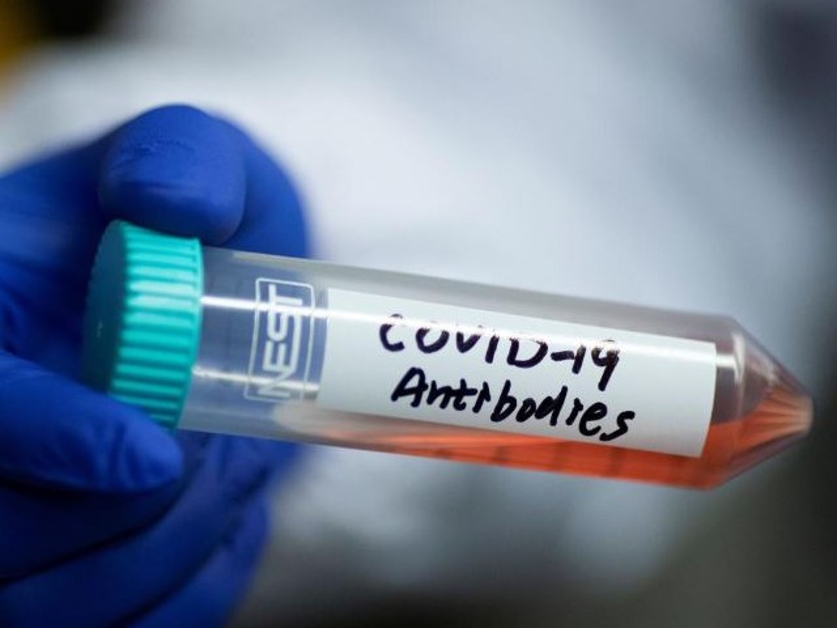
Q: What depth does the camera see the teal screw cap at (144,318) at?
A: Roughly 11.0 in.
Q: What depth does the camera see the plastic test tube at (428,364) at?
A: Roughly 11.5 in.
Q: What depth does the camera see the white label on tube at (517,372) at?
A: Roughly 11.6 in.
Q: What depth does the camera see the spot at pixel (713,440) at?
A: Roughly 12.2 in.
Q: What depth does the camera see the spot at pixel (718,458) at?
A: Roughly 12.3 in.
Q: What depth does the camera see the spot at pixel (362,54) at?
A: Roughly 14.9 in.
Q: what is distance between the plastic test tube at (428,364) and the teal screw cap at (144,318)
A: approx 1.9 in
